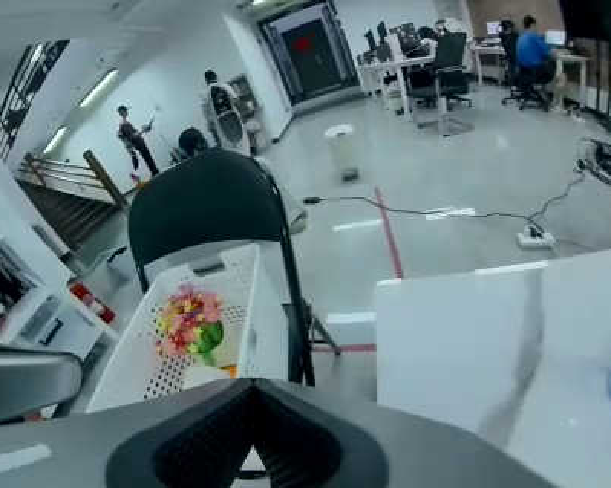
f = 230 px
Query: Compare the depth of the surface at x=405, y=390 and the surface at x=401, y=173; which is closer to the camera? Answer in a sentence.
Result: Pretty sure it's the surface at x=405, y=390.
Query: Which is more close to camera, the surface at x=385, y=158 or the surface at x=417, y=409? Answer in a sentence.
Result: The surface at x=417, y=409 is nearer the lens.
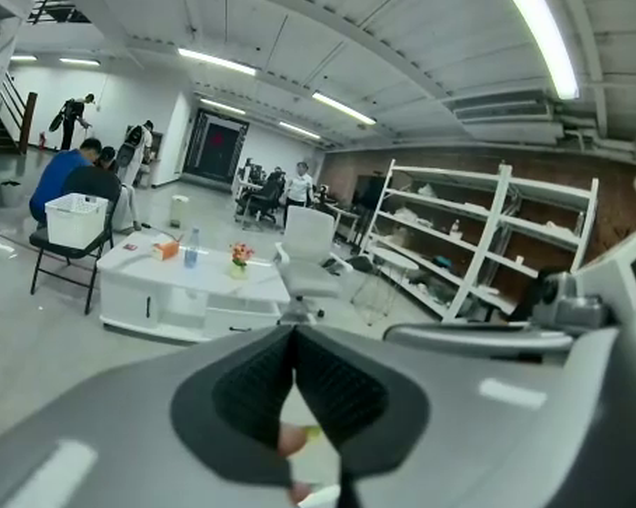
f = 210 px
Query: Compare the depth of the surface at x=349, y=175 and the surface at x=116, y=115; which is closer to the camera? Answer in a sentence.
Result: Pretty sure it's the surface at x=116, y=115.
Query: Which is more close to camera, the surface at x=143, y=67 or the surface at x=313, y=147? Answer in a sentence.
Result: The surface at x=143, y=67 is nearer the lens.
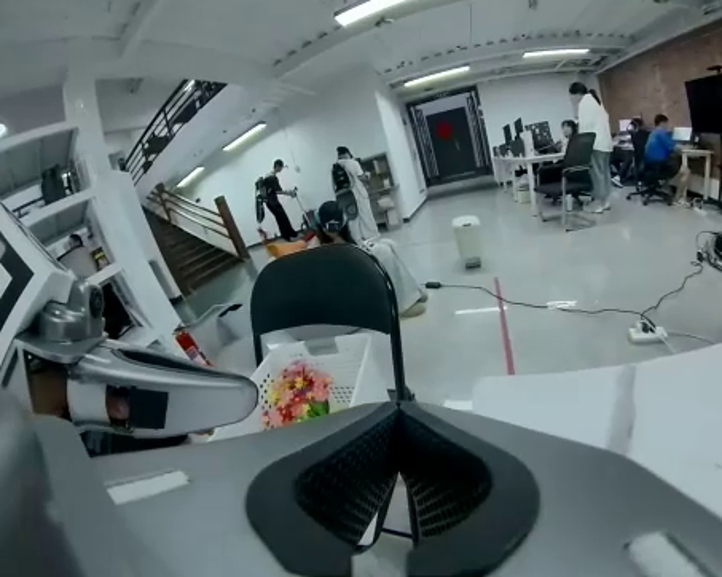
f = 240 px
Query: Compare the depth of the surface at x=593, y=246 and the surface at x=239, y=101; which is closer to the camera? Answer in a sentence.
Result: Pretty sure it's the surface at x=593, y=246.
Query: Which is more close to camera, the surface at x=518, y=335 or the surface at x=592, y=104? Answer in a sentence.
Result: The surface at x=518, y=335 is nearer the lens.
